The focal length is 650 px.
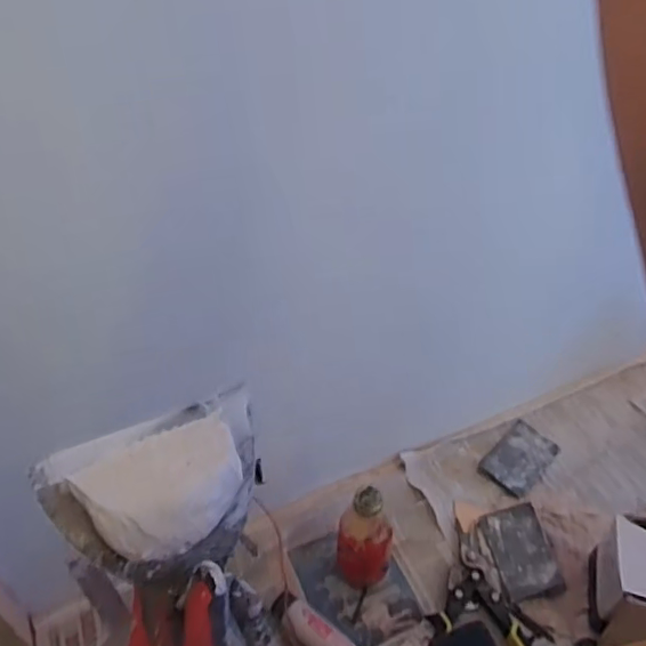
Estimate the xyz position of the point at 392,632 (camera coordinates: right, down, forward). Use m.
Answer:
(0.080, 0.358, 0.750)

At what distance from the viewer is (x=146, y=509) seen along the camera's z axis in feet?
1.247

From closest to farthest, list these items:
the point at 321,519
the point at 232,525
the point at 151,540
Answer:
the point at 151,540 < the point at 232,525 < the point at 321,519

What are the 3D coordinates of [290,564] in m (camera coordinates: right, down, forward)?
(-0.040, 0.299, 0.803)

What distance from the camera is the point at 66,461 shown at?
39.5cm

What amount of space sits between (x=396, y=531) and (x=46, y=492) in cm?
54.9

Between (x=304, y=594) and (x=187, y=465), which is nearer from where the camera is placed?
(x=187, y=465)

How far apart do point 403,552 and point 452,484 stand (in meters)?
0.118

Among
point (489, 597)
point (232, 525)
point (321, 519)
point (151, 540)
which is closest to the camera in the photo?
point (151, 540)

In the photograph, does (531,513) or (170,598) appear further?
(531,513)

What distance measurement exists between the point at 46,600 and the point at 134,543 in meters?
0.478

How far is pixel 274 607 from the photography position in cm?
73.5

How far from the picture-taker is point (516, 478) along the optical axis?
87.8 centimetres

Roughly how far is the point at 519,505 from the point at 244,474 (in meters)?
0.523

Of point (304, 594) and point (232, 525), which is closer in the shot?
point (232, 525)

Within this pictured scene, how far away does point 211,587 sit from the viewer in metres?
0.397

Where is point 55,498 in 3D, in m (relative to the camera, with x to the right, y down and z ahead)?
(-0.157, 0.103, 0.381)

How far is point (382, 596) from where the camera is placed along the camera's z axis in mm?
780

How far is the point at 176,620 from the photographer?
0.402 m

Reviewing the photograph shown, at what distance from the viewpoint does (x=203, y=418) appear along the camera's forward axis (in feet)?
1.458

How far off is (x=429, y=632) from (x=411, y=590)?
0.172 ft

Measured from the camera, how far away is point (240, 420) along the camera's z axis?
45.9 cm

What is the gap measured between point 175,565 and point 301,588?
405mm
